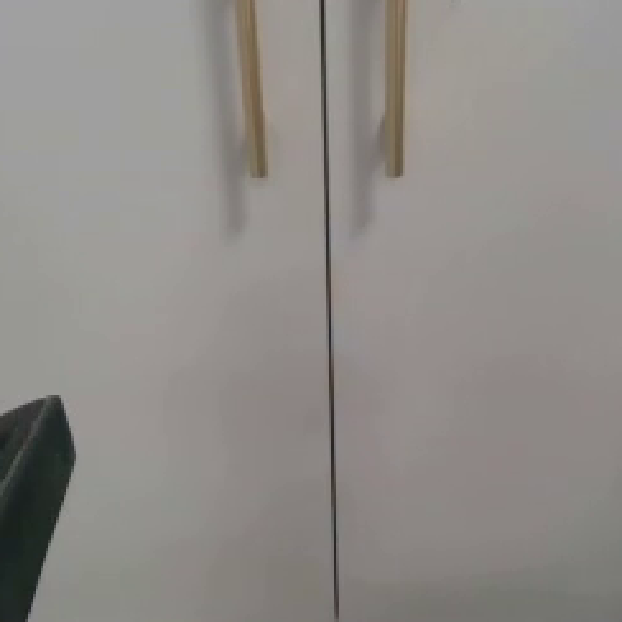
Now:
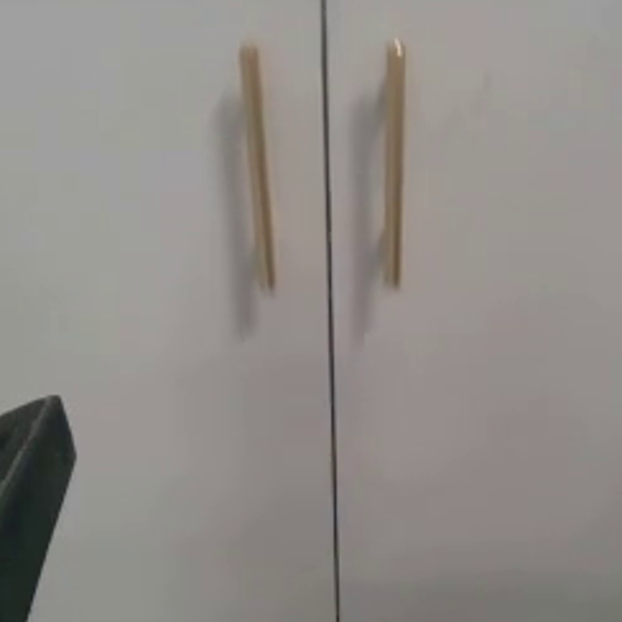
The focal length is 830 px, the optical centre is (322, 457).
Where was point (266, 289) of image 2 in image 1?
[257, 183]
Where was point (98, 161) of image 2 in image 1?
[74, 38]
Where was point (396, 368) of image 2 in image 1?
[398, 279]
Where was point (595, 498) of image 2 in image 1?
[610, 428]
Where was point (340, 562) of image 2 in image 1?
[338, 501]
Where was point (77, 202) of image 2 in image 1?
[52, 86]
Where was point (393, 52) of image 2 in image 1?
out of view
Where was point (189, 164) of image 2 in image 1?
[174, 41]
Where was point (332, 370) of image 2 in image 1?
[330, 282]
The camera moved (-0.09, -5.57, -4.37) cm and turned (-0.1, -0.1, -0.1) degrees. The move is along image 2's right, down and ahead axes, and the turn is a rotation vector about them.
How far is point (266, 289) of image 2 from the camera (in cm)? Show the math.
Match in image 1: (257, 183)
Lens distortion: small
With the camera's turn undone = (257, 183) rotated by (0.1, 0.1, 0.1) degrees = (259, 181)
Shift in y = 181 − 289 = -108 px
Pixels from centre = 181 − 457 = -276 px
Depth = (focal length × move down − pixels from centre × move ahead) / shift = (830 × (-5.57) − (-276) × (-4.37)) / (-108) = (-4623.1 − 1206.12) / (-108) = -5829.22 / (-108) = 54.0 cm
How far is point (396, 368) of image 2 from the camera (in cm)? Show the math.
Match in image 1: (398, 279)
Lens distortion: small
With the camera's turn undone = (398, 279) rotated by (0.1, 0.1, 0.1) degrees = (400, 278)
Shift in y = 278 − 368 = -90 px
Pixels from centre = 278 − 457 = -179 px
Depth = (focal length × move down − pixels from centre × move ahead) / shift = (830 × (-5.57) − (-179) × (-4.37)) / (-90) = (-4623.1 − 782.23) / (-90) = -5405.33 / (-90) = 60.1 cm
